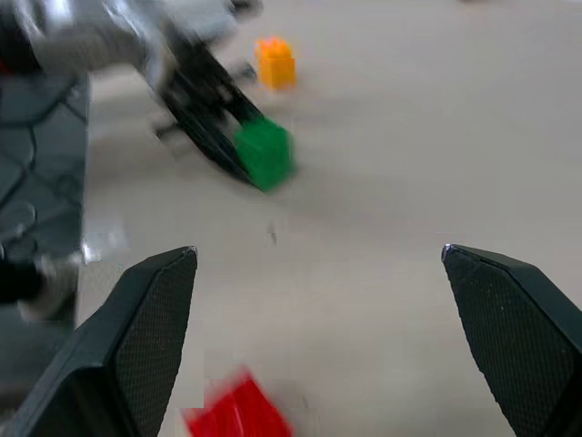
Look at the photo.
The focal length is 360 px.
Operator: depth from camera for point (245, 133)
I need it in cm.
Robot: Maybe 26.4 cm.
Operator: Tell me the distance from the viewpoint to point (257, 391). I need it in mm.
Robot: Depth: 140 mm.
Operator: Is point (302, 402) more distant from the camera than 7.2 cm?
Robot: Yes
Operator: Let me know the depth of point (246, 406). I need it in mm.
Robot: Somewhere near 137 mm.
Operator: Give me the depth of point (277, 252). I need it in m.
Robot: Roughly 0.231 m from the viewpoint.
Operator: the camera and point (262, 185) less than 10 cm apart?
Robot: No
